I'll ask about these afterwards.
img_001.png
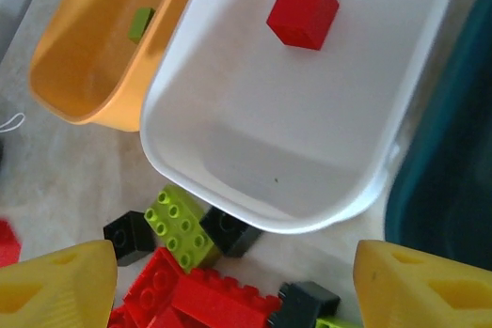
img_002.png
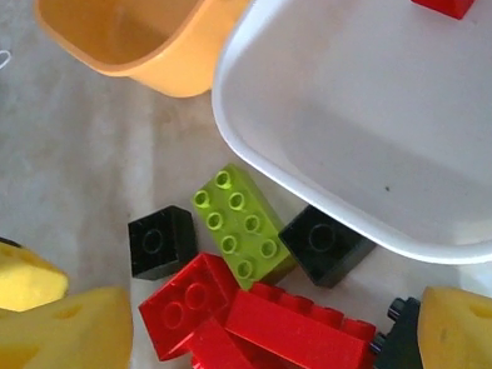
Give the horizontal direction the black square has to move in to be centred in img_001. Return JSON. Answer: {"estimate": "right"}
